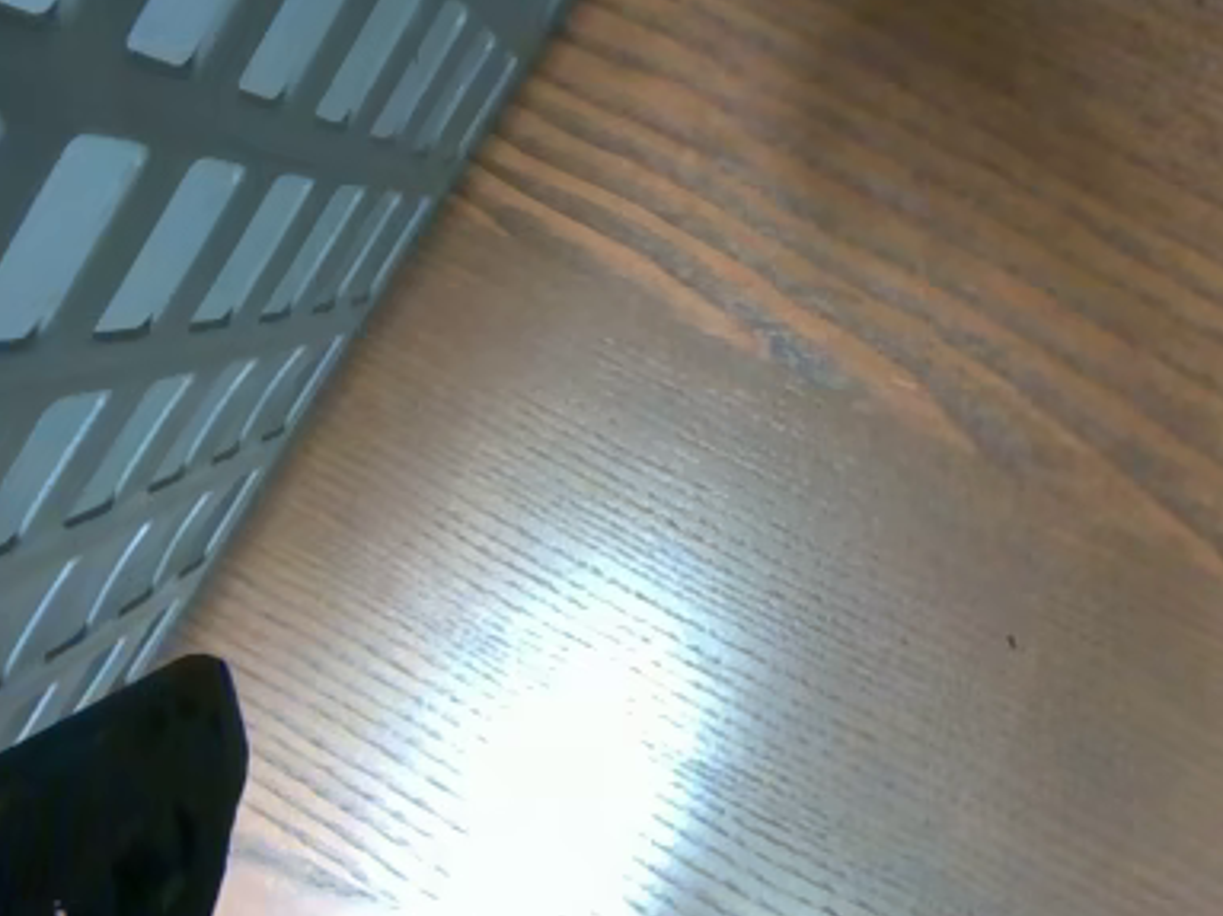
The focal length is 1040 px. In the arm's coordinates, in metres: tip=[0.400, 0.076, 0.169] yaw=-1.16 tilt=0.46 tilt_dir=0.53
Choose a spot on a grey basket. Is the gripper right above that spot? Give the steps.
Grey basket: at (132, 17)
Where the gripper would land: (769, 479)
Gap right in the image ≈ -0.060 m
Gap up in the image ≈ 0.065 m
Image right, in the arm's axes = (cos(yaw), sin(yaw)) = (cos(-1.16), sin(-1.16)) = (0.399, -0.917)
Image up, in the arm's axes = (-sin(yaw), cos(yaw)) = (0.917, 0.399)
Move = gap right × image right + gap up × image up = -0.060 × (0.399, -0.917) + 0.065 × (0.917, 0.399) = (0.036, 0.081) m
Target = tip + move = (0.400, 0.076) + (0.036, 0.081) = (0.436, 0.157) m
Distance to move = √(0.036² + 0.081²) = 0.089 m
Lined up (within 0.02 m)? 0.089 ≥ 0.02, so no
